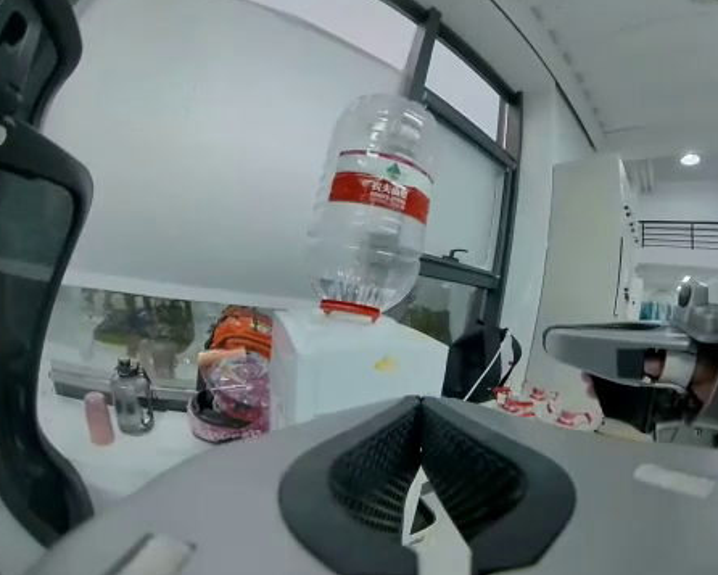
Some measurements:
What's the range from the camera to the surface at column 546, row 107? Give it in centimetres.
I'd estimate 106.8 centimetres.
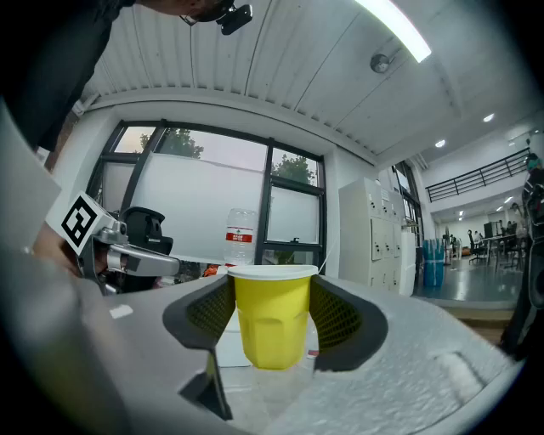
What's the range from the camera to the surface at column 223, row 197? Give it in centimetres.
I'd estimate 139.2 centimetres.
